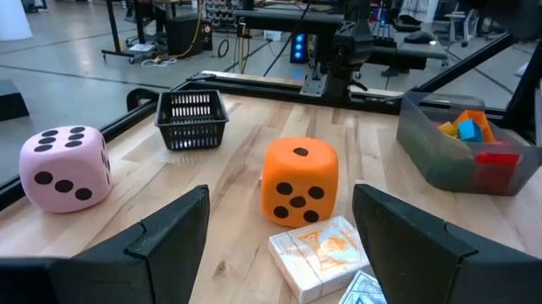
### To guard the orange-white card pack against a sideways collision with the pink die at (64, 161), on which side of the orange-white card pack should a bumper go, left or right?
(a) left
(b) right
a

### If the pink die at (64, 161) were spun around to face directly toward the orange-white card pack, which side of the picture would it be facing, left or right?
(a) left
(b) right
b

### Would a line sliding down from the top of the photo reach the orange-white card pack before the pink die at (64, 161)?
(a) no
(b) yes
a

